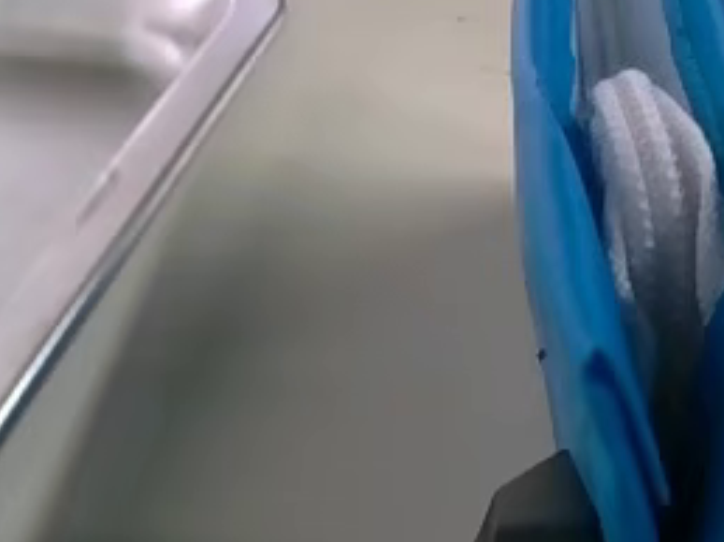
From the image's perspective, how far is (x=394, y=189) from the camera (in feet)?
0.783

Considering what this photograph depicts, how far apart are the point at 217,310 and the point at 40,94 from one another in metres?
0.093

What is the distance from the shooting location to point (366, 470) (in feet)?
0.554

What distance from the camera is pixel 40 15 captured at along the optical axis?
28.3 centimetres

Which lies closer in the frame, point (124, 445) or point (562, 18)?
point (562, 18)

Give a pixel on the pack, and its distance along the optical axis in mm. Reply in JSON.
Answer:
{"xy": [596, 203], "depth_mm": 83}

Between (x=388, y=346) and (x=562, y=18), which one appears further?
(x=388, y=346)

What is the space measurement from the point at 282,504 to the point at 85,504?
2.8 cm

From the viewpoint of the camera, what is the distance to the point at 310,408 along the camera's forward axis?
0.181 m

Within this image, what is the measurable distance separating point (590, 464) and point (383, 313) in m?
0.132

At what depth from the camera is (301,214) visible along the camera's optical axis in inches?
9.08

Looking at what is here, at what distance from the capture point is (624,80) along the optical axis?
9.2cm

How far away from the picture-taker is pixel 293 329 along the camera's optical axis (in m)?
0.199

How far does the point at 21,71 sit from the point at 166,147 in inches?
3.69

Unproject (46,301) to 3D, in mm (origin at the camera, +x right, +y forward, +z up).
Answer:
(-43, 162, -5)

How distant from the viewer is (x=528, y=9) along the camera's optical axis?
0.107 metres

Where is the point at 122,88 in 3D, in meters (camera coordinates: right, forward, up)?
(-0.054, 0.270, 0.041)
